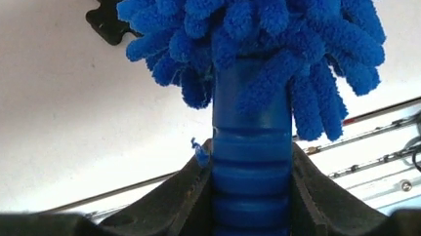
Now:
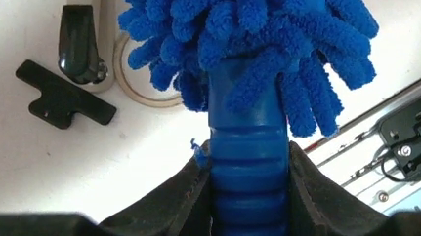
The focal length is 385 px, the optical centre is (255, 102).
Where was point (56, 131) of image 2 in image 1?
[105, 45]
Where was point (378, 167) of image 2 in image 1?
[408, 156]
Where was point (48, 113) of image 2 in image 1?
[102, 25]
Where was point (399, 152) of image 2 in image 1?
out of view
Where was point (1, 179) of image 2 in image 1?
[43, 80]
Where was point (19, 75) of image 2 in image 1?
out of view
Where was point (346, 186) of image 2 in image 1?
[371, 167]
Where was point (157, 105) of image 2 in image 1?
hidden
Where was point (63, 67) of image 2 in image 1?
out of view
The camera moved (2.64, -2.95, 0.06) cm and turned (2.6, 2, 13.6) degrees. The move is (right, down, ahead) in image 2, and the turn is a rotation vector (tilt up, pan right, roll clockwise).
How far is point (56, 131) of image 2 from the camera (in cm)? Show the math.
Same point in image 1: (105, 45)
Lens distortion: small
Without the rotation = (105, 45) rotated by (-2.6, -2, -13.6) degrees = (83, 101)
Shift in y = 101 − 131 = -30 px
Pixels from centre = 101 − 102 = -1 px
Depth = (focal length × move down − pixels from centre × move ahead) ÷ shift = (385 × (-2.95) − (-1) × 0.06) ÷ (-30) = (-1135.75 − (-0.06)) ÷ (-30) = -1135.69 ÷ (-30) = 37.9 cm
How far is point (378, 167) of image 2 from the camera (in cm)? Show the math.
Same point in image 1: (408, 156)
Lens distortion: small
Without the rotation = (408, 156) rotated by (-2.6, -2, -13.6) degrees = (404, 137)
Shift in y = 137 − 167 = -30 px
Pixels from centre = 137 − 102 = 35 px
Depth = (focal length × move down − pixels from centre × move ahead) ÷ shift = (385 × (-2.95) − 35 × 0.06) ÷ (-30) = (-1135.75 − 2.1) ÷ (-30) = -1137.85 ÷ (-30) = 37.9 cm
